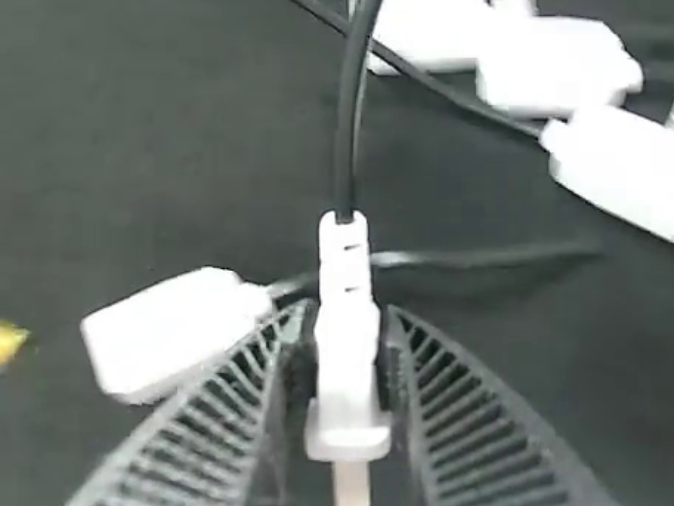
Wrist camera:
**What's the depth of the white plug at pixel (345, 366) in this frame? Give it in cm.**
Around 12.4 cm.

**What's the depth of pixel (538, 314) in this frame? Give it in cm.**
Around 23.1 cm.

**What's the depth of pixel (220, 185) in this frame? Give it in cm.**
Around 27.2 cm.

**What's the depth of the black worktop at pixel (67, 114) in this frame? Give it in cm.**
Around 30.0 cm.

**What's the depth of pixel (377, 438) in this frame? Give it in cm.**
Around 12.4 cm.

**What's the depth of pixel (291, 222) in this frame? Give it in cm.**
Around 26.1 cm.

